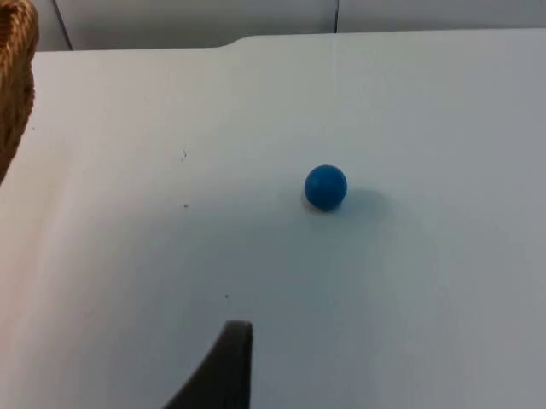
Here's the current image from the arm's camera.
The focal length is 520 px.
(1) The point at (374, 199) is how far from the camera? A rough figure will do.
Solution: 514 mm
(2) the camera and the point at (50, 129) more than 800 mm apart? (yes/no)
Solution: no
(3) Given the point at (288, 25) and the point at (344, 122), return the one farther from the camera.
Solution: the point at (288, 25)
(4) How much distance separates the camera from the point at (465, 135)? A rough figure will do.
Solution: 569 mm
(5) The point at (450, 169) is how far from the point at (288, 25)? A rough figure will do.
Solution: 385 mm
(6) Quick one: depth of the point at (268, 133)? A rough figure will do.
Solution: 584 mm
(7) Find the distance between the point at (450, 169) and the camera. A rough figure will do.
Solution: 537 mm
